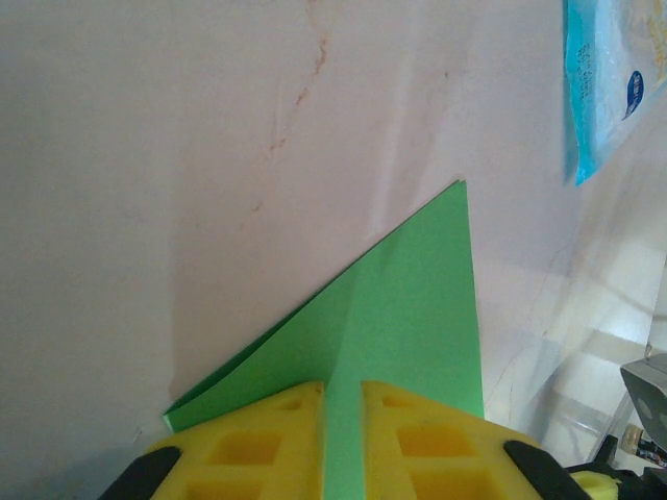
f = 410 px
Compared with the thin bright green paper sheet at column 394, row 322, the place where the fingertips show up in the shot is lower.
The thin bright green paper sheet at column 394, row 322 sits 3 cm from the gripper's fingertips.
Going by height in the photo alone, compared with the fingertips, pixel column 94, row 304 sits higher.
